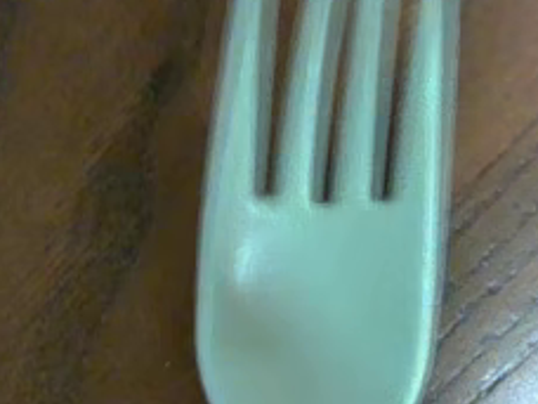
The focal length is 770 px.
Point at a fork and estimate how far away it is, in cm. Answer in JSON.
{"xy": [322, 232], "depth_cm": 8.3}
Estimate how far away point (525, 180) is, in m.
0.083
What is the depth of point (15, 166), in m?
0.085
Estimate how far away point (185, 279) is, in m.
0.088
